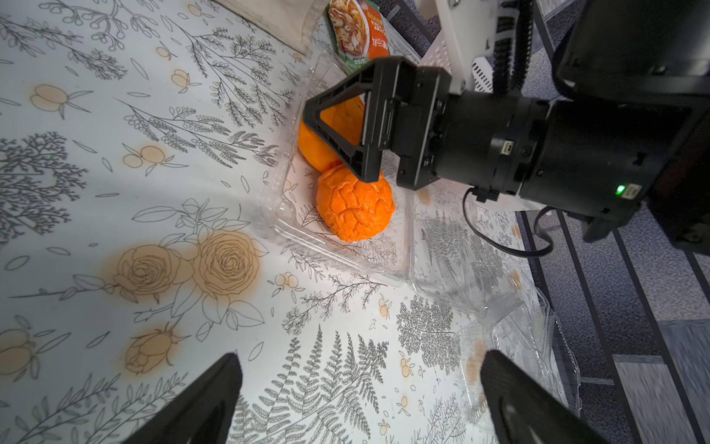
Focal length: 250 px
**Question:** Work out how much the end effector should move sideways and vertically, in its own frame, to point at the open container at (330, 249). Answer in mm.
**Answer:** The gripper should go 25 millimetres to the left and 37 millimetres down.

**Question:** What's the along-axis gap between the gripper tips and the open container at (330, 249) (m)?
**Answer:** About 0.130 metres, forward only.

